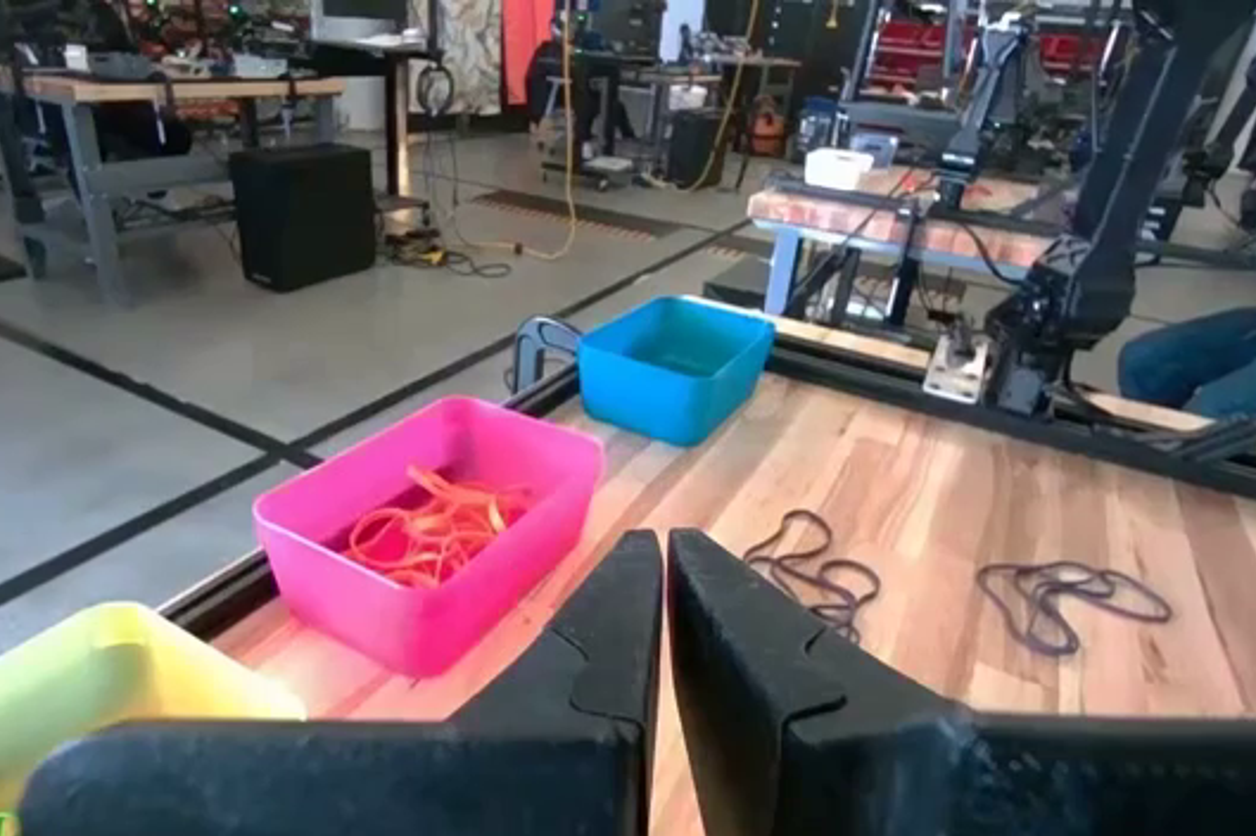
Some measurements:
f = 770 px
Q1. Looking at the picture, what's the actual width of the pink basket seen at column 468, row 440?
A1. Roughly 20.3 centimeters

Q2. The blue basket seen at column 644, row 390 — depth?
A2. Roughly 62.9 centimeters

